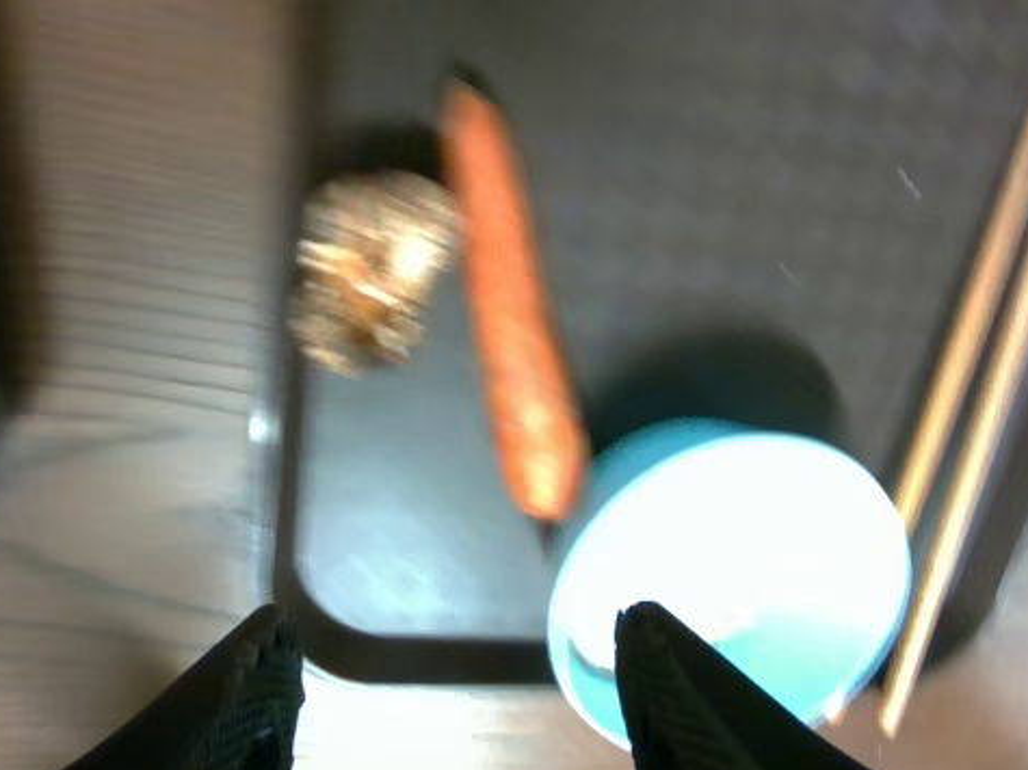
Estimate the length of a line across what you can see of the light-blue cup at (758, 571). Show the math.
Real size ~ 11.6 cm
Edge pixels: (553, 595), (910, 554)
Size in pixels = sqrt((910 - 553)**2 + (595 - 554)**2) = 359 px
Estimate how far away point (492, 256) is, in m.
0.209
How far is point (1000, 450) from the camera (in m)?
0.278
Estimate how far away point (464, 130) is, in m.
0.201
